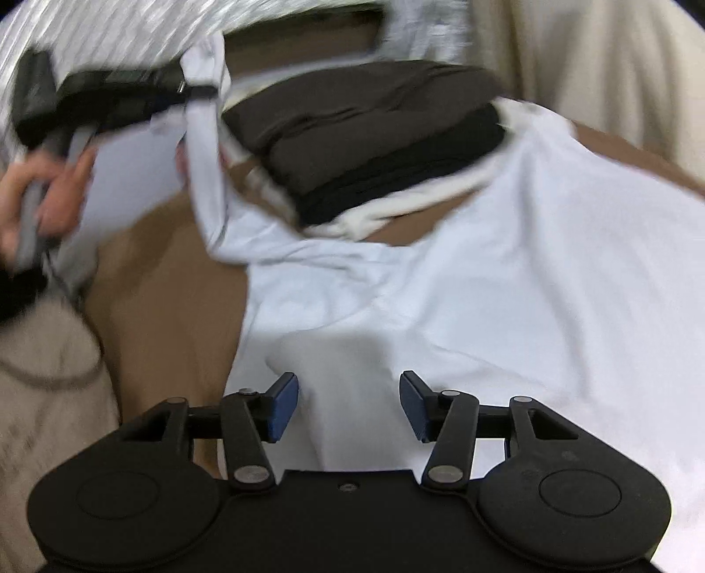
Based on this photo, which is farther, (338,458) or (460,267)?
(460,267)

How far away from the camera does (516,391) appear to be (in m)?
0.170

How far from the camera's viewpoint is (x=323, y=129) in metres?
0.288

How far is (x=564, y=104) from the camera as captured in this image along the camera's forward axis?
0.658 m

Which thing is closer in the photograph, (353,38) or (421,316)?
(421,316)

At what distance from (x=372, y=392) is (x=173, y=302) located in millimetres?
220

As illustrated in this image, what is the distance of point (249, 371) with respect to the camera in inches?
8.65

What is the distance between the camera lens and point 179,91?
20.7 centimetres

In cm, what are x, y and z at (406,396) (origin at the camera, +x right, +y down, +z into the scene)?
(2.3, 3.5, 11.7)

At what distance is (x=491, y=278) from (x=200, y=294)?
260mm

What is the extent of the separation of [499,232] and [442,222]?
5.7 centimetres

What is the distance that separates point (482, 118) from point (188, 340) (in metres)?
0.418

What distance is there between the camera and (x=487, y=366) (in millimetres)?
188

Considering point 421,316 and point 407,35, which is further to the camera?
point 407,35

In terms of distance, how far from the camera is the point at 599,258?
0.726 feet

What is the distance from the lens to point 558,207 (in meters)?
0.277

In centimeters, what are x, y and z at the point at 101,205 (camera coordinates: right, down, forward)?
(-79.7, -32.1, 80.8)

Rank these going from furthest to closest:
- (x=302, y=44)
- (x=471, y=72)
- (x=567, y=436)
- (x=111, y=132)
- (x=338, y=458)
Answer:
(x=302, y=44)
(x=471, y=72)
(x=111, y=132)
(x=338, y=458)
(x=567, y=436)

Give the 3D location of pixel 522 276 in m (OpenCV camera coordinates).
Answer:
(0.143, -0.022, 0.232)

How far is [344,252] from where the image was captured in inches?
11.51

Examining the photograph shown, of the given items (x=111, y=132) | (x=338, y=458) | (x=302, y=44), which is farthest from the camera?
(x=302, y=44)

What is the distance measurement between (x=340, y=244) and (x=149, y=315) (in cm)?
20.4

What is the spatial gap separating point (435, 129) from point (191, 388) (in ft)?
1.145
